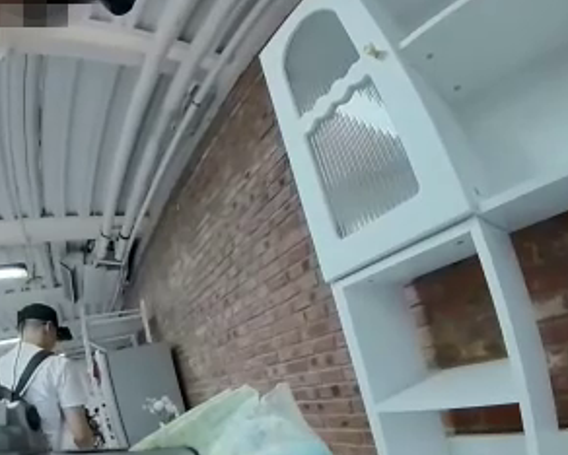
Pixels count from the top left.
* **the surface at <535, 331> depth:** 38.8 centimetres.
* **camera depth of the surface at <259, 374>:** 128.7 centimetres.
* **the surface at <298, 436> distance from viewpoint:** 14.5 centimetres.
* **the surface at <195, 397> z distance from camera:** 196.2 centimetres.
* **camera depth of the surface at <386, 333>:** 55.0 centimetres.
